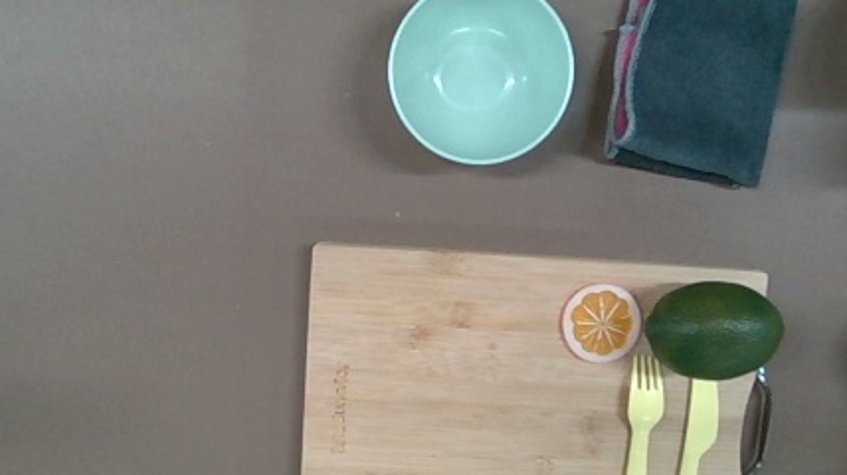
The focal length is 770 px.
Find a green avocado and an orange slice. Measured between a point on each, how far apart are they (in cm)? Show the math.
Green avocado: at (713, 327), depth ~ 49.4 cm
Orange slice: at (602, 315), depth ~ 54.8 cm
Gap in the image plane ~ 5.7 cm
Depth gap = 54.8 - 49.4 = 5.4 cm
Straight-line distance = sqrt(gap in the image plane**2 + depth gap**2) = sqrt(5.7**2 + 5.4**2) = 7.9 cm
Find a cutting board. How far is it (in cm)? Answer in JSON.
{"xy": [452, 410], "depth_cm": 56.2}
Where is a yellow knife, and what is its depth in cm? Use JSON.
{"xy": [703, 396], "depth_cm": 55.5}
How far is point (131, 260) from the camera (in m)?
0.565
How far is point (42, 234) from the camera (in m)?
0.564
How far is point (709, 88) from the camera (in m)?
0.527
